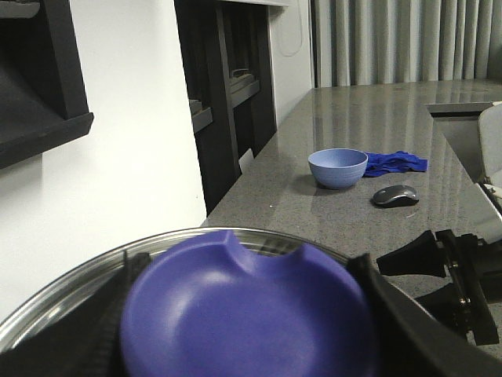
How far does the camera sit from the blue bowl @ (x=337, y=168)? The camera is 891 mm from the blue bowl @ (x=337, y=168).
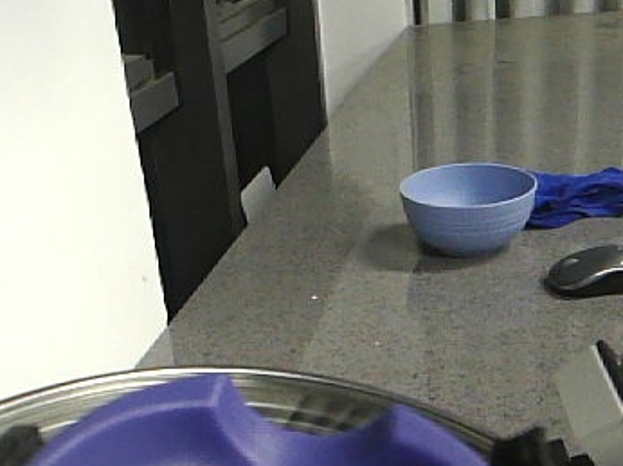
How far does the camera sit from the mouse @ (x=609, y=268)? The camera is 825 mm from the mouse @ (x=609, y=268).
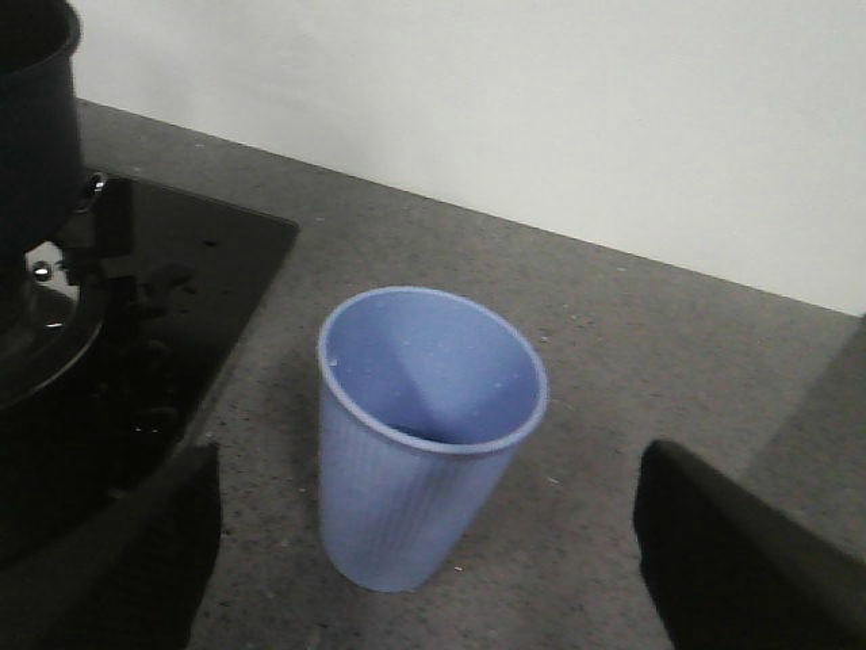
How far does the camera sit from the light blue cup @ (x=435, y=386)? The camera is 293 mm from the light blue cup @ (x=435, y=386).
